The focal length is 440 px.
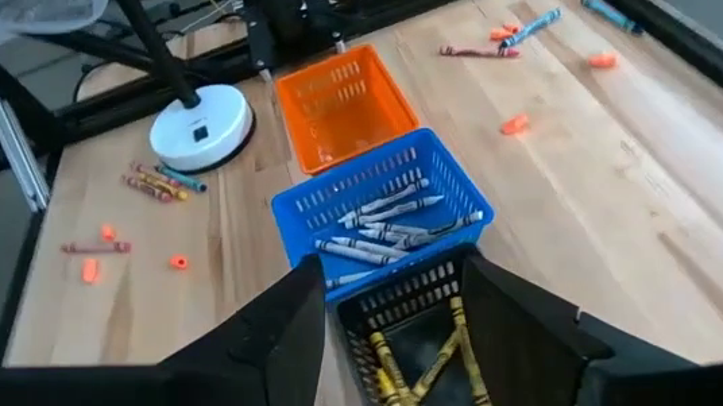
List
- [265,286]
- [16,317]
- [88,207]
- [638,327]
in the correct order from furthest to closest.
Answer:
[88,207] → [16,317] → [265,286] → [638,327]

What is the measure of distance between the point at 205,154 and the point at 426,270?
30.0 centimetres

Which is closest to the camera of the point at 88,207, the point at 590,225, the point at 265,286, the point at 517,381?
the point at 517,381

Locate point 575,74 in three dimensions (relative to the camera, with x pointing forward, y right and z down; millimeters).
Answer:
(458, 225, -135)

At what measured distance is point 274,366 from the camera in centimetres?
6.0

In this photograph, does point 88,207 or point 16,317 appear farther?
point 88,207

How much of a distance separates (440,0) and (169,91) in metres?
0.388

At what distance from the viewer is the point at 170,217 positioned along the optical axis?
477mm

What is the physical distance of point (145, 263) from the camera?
446mm

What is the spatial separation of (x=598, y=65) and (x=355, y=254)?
1.066 ft

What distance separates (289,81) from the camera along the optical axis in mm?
481

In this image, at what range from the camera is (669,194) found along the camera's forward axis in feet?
1.166

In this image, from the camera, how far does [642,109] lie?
41.1 cm

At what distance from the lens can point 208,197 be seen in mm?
481

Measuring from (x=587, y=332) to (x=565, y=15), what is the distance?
1.806 feet

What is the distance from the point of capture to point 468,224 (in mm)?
324

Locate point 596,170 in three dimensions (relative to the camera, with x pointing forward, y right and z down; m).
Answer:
(0.385, 0.208, -0.029)

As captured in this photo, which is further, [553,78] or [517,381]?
[553,78]

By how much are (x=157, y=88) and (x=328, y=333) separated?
1.482 ft

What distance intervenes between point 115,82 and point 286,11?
314 mm

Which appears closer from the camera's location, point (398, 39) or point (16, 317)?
point (16, 317)

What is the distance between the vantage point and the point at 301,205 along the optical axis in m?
0.390

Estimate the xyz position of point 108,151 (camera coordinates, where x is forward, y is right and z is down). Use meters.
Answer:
(0.574, -0.336, -0.068)
